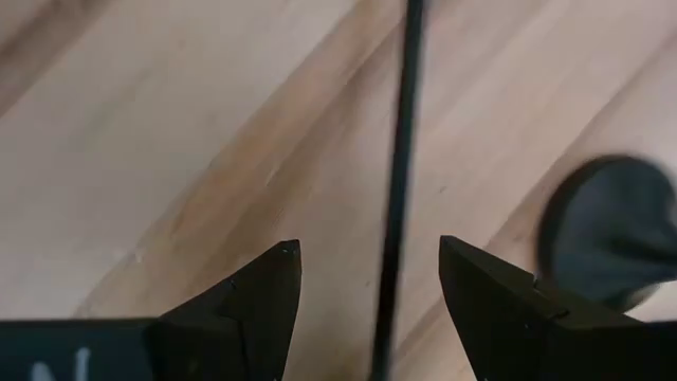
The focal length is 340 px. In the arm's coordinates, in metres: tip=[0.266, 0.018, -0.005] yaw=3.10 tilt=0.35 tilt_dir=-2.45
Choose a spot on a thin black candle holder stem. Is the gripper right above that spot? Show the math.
Thin black candle holder stem: at (397, 212)
Going straight down, the gripper lands at: (364, 247)
Offset right in the picture ≈ 0.012 m
Offset up in the picture ≈ 0.011 m
Picture right, in the arm's axes = (cos(yaw), sin(yaw)) = (cos(3.10), sin(3.10)) = (-0.999, 0.042)
Picture up, in the arm's axes = (-sin(yaw), cos(yaw)) = (-0.042, -0.999)
Move = offset right × picture right + offset up × picture up = 0.012 × (-0.999, 0.042) + 0.011 × (-0.042, -0.999) = (-0.012, -0.010) m
Target = tip + move = (0.266, 0.018) + (-0.012, -0.010) = (0.254, 0.008) m
Length of the move = √((-0.012)² + (-0.010)²) = 0.016 m
Lined up (within 0.02 m)? 0.016 < 0.02, so yes
